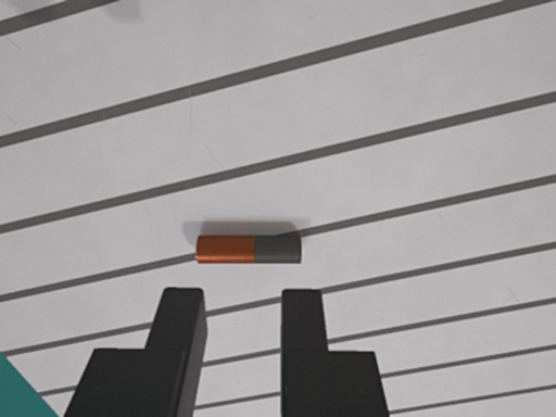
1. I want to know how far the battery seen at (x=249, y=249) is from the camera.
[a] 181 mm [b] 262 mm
[b] 262 mm
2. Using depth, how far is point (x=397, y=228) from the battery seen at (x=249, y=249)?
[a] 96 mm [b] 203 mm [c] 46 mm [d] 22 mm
[a] 96 mm
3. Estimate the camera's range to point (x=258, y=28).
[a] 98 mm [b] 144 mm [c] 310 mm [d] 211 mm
[d] 211 mm
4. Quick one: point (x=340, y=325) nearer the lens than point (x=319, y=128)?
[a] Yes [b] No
[b] No
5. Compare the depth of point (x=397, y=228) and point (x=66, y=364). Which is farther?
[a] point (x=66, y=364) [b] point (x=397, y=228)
[a] point (x=66, y=364)
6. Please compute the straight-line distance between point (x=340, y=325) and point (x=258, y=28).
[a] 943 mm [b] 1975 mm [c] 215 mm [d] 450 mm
[c] 215 mm
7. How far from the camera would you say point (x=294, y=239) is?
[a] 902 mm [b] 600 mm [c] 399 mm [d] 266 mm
[d] 266 mm
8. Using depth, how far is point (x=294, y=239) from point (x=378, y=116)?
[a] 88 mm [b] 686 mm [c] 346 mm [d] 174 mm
[a] 88 mm
